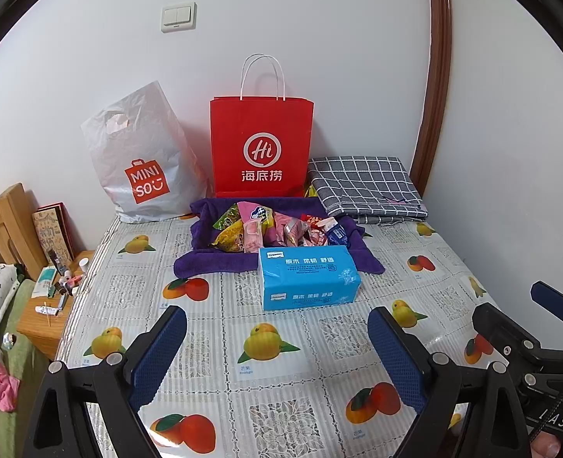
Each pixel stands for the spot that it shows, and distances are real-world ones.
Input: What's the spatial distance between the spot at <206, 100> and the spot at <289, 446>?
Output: 71.0 cm.
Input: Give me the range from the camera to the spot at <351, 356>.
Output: 29.4 cm.
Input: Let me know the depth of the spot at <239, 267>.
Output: 41.4 cm.
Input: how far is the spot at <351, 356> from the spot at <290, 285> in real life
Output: 13.9 cm.
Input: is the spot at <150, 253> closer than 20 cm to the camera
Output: No.
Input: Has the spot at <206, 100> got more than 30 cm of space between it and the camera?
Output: Yes.
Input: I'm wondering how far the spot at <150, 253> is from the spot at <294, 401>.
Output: 38.2 cm.
